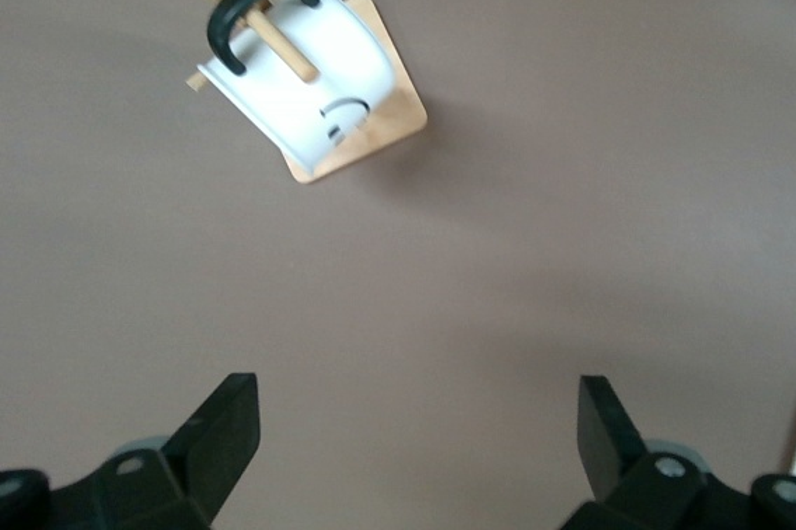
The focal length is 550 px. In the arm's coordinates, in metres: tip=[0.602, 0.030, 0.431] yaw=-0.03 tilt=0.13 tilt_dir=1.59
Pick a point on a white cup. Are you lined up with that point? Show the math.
White cup: pixel (337, 51)
Where the gripper would land: (447, 272)
Error right in the picture: about -0.056 m
Error up in the picture: about 0.155 m
Picture right, in the arm's axes = (cos(yaw), sin(yaw)) = (cos(-0.03), sin(-0.03)) = (1.000, -0.030)
Picture up, in the arm's axes = (-sin(yaw), cos(yaw)) = (0.030, 1.000)
Move = error right * picture right + error up * picture up = -0.056 * (1.000, -0.030) + 0.155 * (0.030, 1.000) = (-0.051, 0.157) m
New position = tip + move = (0.602, 0.030) + (-0.051, 0.157) = (0.551, 0.187) m
Distance to move = sqrt((-0.051)^2 + 0.157^2) = 0.165 m
Lined up (within 0.02 m)? 0.165 >= 0.02, so no
